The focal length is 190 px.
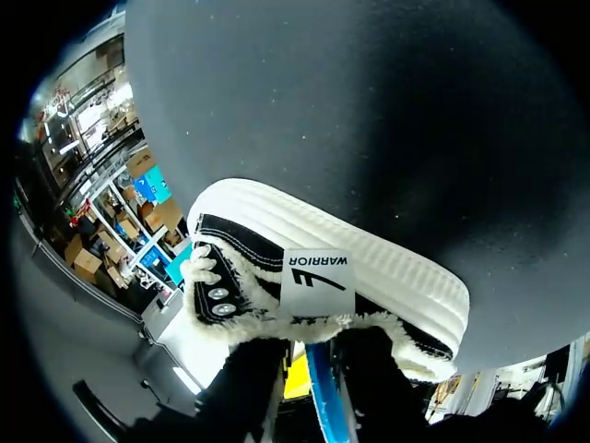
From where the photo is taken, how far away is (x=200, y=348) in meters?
2.536

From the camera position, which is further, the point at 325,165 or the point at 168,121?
the point at 168,121

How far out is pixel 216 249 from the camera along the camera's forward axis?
0.124 m

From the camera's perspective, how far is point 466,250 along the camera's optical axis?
0.069 metres

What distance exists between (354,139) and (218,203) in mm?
109

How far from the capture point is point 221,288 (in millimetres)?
106

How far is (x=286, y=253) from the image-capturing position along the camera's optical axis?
105 millimetres

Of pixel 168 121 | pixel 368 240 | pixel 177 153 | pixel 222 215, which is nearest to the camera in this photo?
pixel 368 240

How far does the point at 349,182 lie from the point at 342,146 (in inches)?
0.72

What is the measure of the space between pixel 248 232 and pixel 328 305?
6.7cm

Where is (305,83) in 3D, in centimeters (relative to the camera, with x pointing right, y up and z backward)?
(-0.1, 6.3, -6.3)

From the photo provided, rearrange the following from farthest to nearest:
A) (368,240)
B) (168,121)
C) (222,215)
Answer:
(168,121) → (222,215) → (368,240)

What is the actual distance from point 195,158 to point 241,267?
141 mm

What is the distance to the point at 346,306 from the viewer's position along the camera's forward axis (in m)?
0.089

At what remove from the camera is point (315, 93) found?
0.064m

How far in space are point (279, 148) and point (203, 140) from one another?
93 millimetres

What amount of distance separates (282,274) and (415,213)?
0.238 ft

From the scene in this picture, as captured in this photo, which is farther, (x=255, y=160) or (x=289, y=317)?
(x=255, y=160)

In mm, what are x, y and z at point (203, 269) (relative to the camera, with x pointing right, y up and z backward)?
(-71, -24, -118)

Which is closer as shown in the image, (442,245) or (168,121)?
(442,245)

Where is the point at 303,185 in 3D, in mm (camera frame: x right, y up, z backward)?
(-2, 28, -109)

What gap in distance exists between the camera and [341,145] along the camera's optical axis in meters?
0.077

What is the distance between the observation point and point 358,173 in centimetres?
8.2
